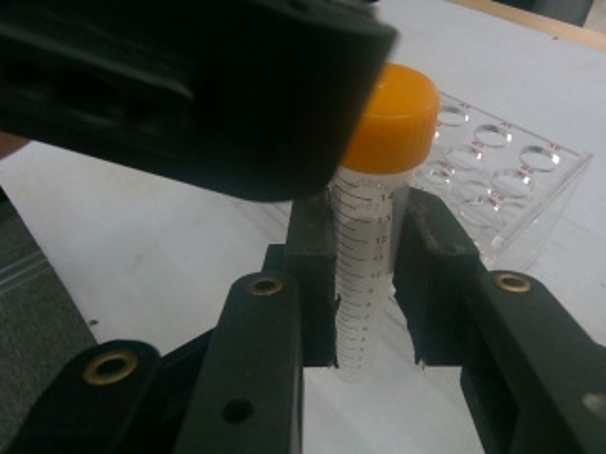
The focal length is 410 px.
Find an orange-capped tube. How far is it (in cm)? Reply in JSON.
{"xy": [392, 139], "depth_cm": 6.2}
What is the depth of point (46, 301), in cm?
100.3
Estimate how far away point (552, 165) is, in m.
0.178
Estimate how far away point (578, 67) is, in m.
0.388
